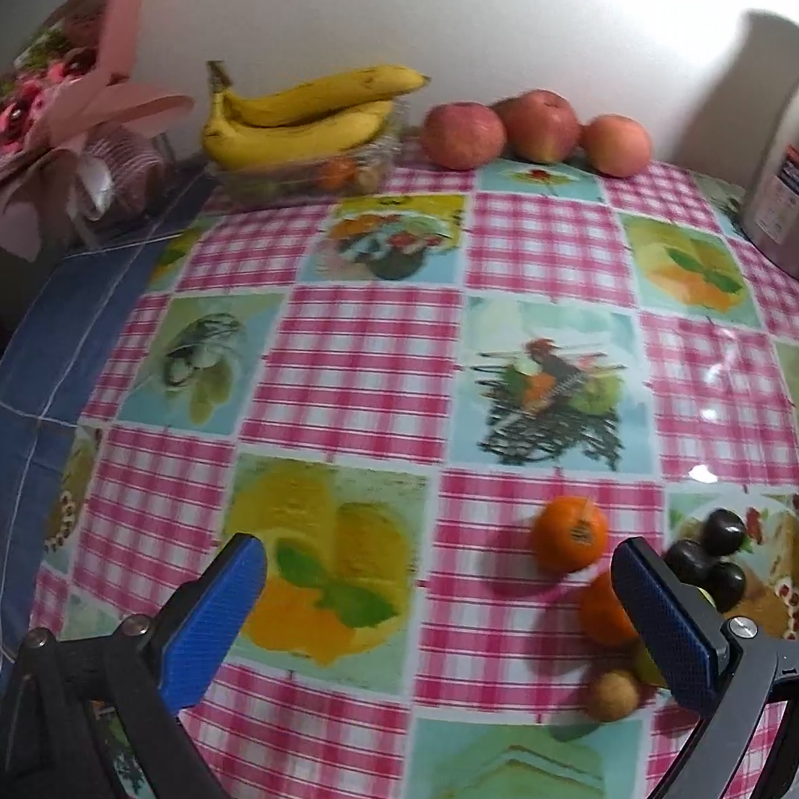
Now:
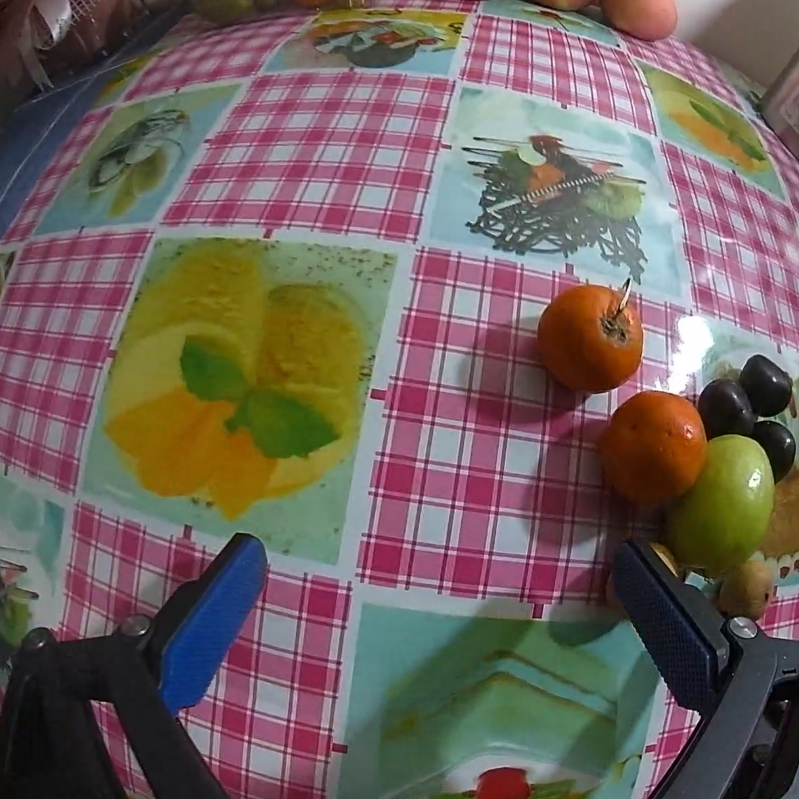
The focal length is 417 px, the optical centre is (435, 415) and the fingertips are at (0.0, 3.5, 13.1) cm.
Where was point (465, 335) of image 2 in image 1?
[480, 536]
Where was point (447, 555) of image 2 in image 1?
[475, 686]
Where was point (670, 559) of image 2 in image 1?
[633, 680]
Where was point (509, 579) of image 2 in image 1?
[518, 699]
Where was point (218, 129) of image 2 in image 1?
[271, 345]
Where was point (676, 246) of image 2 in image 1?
[650, 424]
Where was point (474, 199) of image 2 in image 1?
[483, 419]
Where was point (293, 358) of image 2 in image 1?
[361, 559]
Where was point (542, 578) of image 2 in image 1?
[542, 697]
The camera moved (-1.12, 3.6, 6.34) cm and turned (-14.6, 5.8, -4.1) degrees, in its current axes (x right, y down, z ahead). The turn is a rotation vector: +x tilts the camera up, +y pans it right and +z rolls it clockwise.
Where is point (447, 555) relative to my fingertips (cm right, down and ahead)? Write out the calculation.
In image 1: (475, 686)
Lens distortion: too large to triangulate
Depth by eye ≈ 12.5 cm
Right of the camera ≈ 0.4 cm
Down from the camera ≈ 4.4 cm
From the fingertips = (right, down, depth) - fingertips = (0.4, 4.4, 12.5) - (0.0, 3.5, 13.1) = (0.4, 0.9, -0.6) cm
Would closing now pinch that exact spot? yes
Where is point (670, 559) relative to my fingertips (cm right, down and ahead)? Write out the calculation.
In image 1: (633, 680)
Lens distortion: too large to triangulate
Depth by eye ≈ 11.0 cm
Right of the camera ≈ 7.4 cm
Down from the camera ≈ 4.5 cm
From the fingertips = (right, down, depth) - fingertips = (7.4, 4.5, 11.0) - (0.0, 3.5, 13.1) = (7.4, 1.0, -2.1) cm
Would closing now pinch that exact spot? no
